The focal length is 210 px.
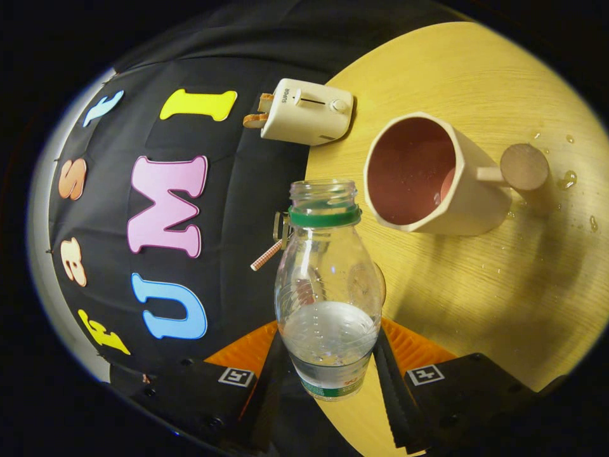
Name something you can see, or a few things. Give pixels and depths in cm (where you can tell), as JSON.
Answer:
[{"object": "small striped stick", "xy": [266, 255], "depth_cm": 36.1}, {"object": "round-ended handle", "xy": [523, 166]}, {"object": "white toaster", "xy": [306, 113], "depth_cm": 33.2}, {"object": "cream cup", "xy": [429, 174], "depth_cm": 15.4}, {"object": "wooden table", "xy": [493, 304], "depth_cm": 10.7}, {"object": "clear plastic bottle", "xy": [328, 285]}]

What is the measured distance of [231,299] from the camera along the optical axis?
2.157 feet

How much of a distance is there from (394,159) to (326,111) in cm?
28.2

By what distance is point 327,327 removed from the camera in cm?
8.6

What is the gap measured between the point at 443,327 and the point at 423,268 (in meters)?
0.079

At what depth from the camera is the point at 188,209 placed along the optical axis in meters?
0.604

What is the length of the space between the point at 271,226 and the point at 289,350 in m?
0.596

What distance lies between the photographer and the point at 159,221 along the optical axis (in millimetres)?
579

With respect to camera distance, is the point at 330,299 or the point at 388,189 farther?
the point at 388,189

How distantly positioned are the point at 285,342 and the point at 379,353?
5.3cm

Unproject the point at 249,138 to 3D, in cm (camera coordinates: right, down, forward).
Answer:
(-20.0, -35.4, 64.3)

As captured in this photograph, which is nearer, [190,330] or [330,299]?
[330,299]

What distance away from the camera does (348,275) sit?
3.41 inches

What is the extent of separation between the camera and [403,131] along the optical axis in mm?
121

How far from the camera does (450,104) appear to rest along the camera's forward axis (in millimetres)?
157

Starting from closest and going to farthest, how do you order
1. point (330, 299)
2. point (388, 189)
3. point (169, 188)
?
point (330, 299) < point (388, 189) < point (169, 188)

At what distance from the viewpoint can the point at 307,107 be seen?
32.6cm

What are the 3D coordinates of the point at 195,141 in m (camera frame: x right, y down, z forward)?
(-0.393, -0.344, 0.593)
